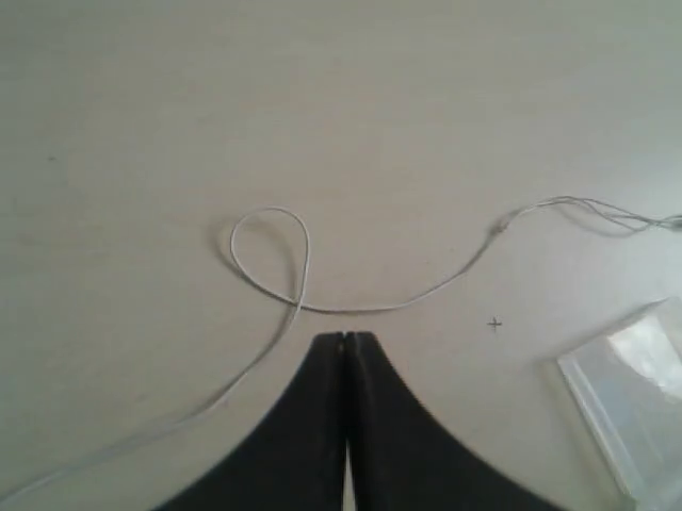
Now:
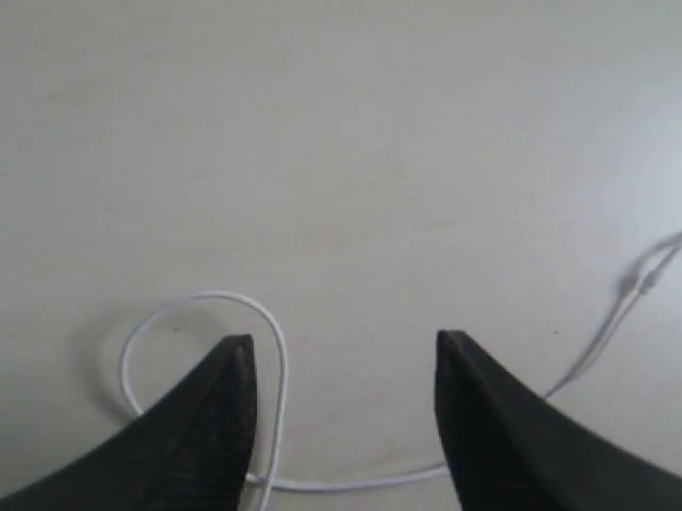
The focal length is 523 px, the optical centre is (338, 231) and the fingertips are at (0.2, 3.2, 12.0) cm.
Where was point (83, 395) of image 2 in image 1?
[212, 255]
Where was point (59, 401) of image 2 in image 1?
[201, 256]
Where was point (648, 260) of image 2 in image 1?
[505, 218]
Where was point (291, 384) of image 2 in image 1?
[312, 256]
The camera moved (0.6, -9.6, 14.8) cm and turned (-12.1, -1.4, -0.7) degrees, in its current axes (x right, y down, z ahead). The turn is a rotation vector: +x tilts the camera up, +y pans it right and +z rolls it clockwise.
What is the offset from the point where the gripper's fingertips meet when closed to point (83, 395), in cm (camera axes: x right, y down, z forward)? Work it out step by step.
In image 1: (212, 255)
Lens distortion: small
Corrected for the turn = (212, 255) rotated by (12.1, 1.4, 0.7) degrees = (224, 142)
Parallax in y = 142 - 395 = -253 px
Pixels from centre = 142 - 231 = -89 px
Depth = (focal length * move down - pixels from centre * move ahead) / parallax = (523 * (-9.6) - (-89) * 14.8) / (-253) = (-5020.8 - (-1317.2)) / (-253) = -3703.6 / (-253) = 14.6 cm
Right of the camera = (x - centre x) * depth / focal length = (83 - 338) * 14.6 / 523 = -7.1 cm
Down from the camera = (y - centre y) * depth / focal length = (395 - 231) * 14.6 / 523 = 4.6 cm
From the fingertips = (right, down, depth) - fingertips = (-7.1, 4.6, 14.6) - (0.2, 3.2, 12.0) = (-7.3, 1.4, 2.6) cm
Would closing now pinch that exact spot? no
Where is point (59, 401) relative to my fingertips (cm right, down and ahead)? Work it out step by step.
In image 1: (201, 256)
Lens distortion: small
Corrected for the turn = (201, 256) rotated by (12.1, 1.4, 0.7) degrees = (213, 143)
Parallax in y = 143 - 401 = -258 px
Pixels from centre = 143 - 231 = -88 px
Depth = (focal length * move down - pixels from centre * move ahead) / parallax = (523 * (-9.6) - (-88) * 14.8) / (-258) = (-5020.8 - (-1302.4)) / (-258) = -3718.4 / (-258) = 14.4 cm
Right of the camera = (x - centre x) * depth / focal length = (59 - 338) * 14.4 / 523 = -7.7 cm
Down from the camera = (y - centre y) * depth / focal length = (401 - 231) * 14.4 / 523 = 4.7 cm
From the fingertips = (right, down, depth) - fingertips = (-7.7, 4.7, 14.4) - (0.2, 3.2, 12.0) = (-7.9, 1.5, 2.4) cm
Would closing now pinch that exact spot? no
